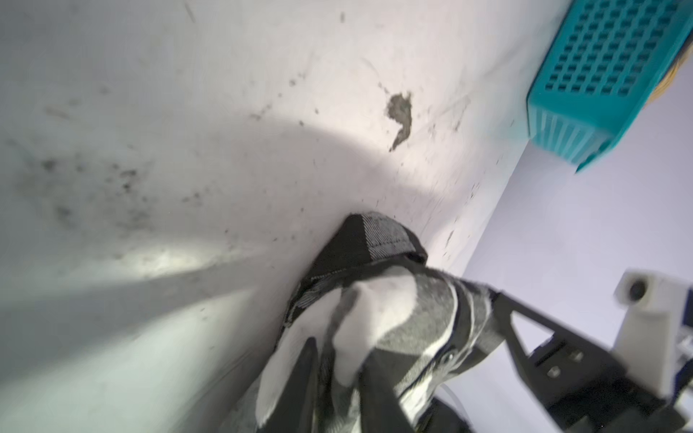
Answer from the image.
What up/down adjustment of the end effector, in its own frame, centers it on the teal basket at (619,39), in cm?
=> Move the gripper 12.8 cm up.
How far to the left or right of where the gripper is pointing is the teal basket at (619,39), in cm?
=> Roughly 30.9 cm to the right.
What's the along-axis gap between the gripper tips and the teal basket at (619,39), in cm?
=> Approx. 25.3 cm.
